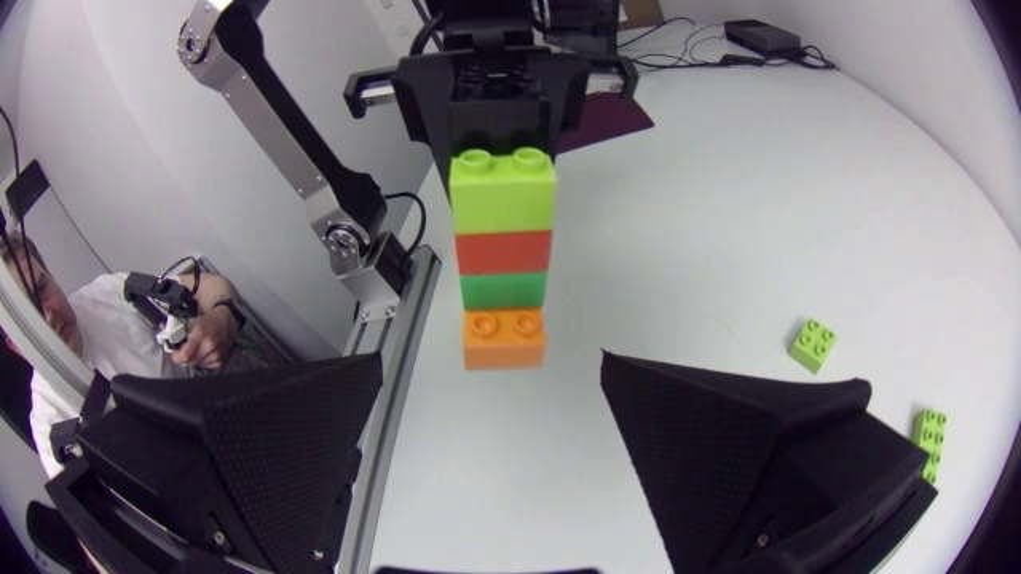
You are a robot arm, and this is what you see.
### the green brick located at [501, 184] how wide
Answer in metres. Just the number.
0.031

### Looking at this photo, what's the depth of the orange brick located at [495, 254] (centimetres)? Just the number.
11.5

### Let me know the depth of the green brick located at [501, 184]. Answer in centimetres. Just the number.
10.2

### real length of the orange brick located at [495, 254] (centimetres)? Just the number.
3.0

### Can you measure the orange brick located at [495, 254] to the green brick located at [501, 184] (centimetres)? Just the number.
2.4

